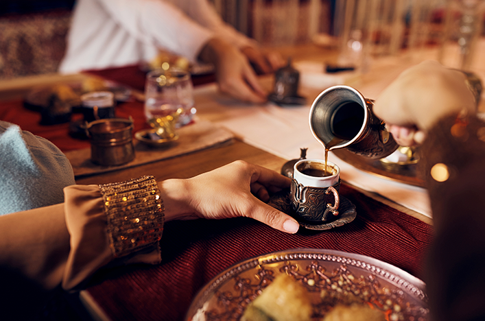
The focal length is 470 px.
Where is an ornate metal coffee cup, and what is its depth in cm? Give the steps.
Location: (315, 191)
Edge pixels: (313, 159), (317, 223)
Size in pixels = √((317 − 313)² + (223 − 159)²) = 64 px
Actual size ≈ 6.6 cm
Depth = focal length × actual size / size in pixels = 470 × 6.6 / 64 = 48.5 cm
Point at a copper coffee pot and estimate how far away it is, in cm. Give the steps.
Location: (349, 123)
Edge pixels: (315, 100), (393, 151)
Size in pixels = √((393 − 315)² + (151 − 100)²) = 93 px
Actual size ≈ 10.3 cm
Depth = focal length × actual size / size in pixels = 470 × 10.3 / 93 = 52.1 cm
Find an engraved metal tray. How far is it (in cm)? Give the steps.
Location: (381, 169)
Edge pixels: (332, 151), (424, 181)
Size in pixels = √((424 − 332)² + (181 − 151)²) = 97 px
Actual size ≈ 12.7 cm
Depth = focal length × actual size / size in pixels = 470 × 12.7 / 97 = 61.5 cm
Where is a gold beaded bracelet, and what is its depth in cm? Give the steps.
Location: (133, 214)
Edge pixels: (130, 253), (135, 178)
Size in pixels = √((135 − 130)² + (253 − 178)²) = 75 px
Actual size ≈ 7.3 cm
Depth = focal length × actual size / size in pixels = 470 × 7.3 / 75 = 45.7 cm
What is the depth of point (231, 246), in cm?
47.9
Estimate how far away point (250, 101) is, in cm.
92.3
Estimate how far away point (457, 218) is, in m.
0.351
